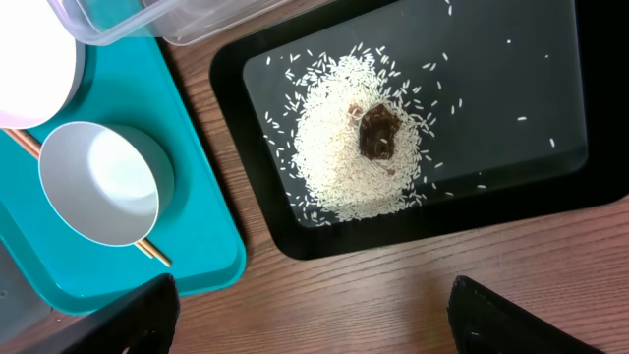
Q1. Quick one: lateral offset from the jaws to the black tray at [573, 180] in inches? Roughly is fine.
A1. right: 8

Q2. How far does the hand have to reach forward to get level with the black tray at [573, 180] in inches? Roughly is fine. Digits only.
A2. 6

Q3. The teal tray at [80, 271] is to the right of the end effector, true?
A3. Nope.

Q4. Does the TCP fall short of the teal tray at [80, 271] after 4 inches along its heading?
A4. Yep.

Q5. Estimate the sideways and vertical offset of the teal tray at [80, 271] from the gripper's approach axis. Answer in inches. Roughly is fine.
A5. left: 11 / down: 8

